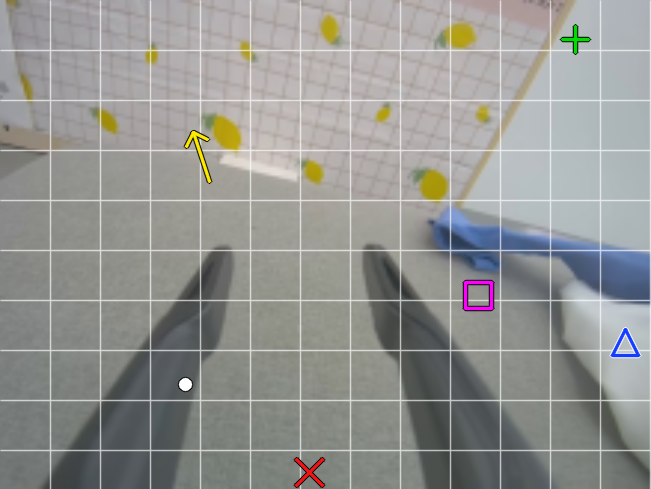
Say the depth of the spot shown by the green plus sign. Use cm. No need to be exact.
around 89 centimeters
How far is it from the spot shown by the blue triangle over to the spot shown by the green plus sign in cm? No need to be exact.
around 99 centimeters
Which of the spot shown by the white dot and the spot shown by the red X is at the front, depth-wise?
the spot shown by the white dot
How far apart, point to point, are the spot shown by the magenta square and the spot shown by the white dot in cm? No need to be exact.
around 29 centimeters
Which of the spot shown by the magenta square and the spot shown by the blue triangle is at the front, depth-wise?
the spot shown by the blue triangle
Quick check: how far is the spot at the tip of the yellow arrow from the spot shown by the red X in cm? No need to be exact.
around 88 centimeters
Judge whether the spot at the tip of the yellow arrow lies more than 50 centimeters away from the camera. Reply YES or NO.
YES
